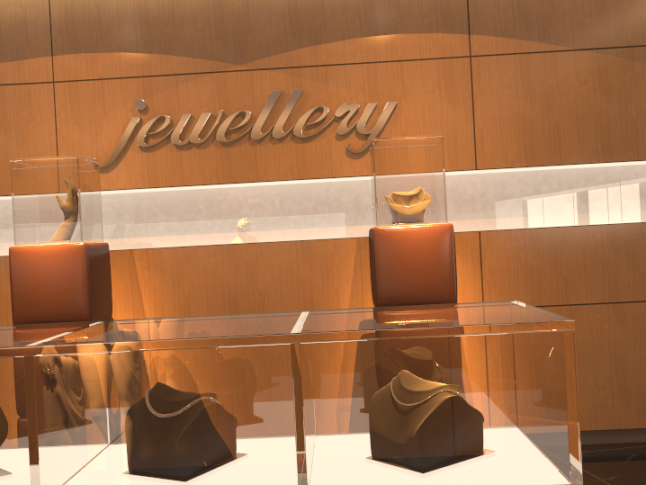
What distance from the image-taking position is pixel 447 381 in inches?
70.9

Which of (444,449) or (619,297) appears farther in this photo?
(619,297)

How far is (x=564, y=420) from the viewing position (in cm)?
180

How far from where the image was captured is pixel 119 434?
1.82 meters

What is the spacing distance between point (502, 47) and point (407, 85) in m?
0.67

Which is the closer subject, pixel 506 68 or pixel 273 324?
pixel 273 324

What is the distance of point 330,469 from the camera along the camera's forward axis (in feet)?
5.93

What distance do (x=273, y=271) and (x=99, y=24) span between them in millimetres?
2020

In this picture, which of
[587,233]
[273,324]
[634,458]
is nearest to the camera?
[273,324]

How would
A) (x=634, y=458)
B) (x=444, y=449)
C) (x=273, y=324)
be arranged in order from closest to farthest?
(x=444, y=449), (x=273, y=324), (x=634, y=458)

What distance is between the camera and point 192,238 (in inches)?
209

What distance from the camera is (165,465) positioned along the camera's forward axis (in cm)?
182

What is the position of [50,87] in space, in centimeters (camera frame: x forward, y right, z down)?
(533, -183, -104)

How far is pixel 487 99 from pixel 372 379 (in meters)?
3.81

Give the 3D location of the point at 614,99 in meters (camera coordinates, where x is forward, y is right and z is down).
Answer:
(5.25, 1.91, -0.93)

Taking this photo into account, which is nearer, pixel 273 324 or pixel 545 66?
pixel 273 324

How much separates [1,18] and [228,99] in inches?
64.1

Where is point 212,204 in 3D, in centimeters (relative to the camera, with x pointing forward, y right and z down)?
(532, -74, -25)

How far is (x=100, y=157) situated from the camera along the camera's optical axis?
533cm

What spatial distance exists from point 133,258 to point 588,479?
3.14 meters

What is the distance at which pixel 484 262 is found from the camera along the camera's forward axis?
5271 millimetres

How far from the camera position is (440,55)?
5.28 m

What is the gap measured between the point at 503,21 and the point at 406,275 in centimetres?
196
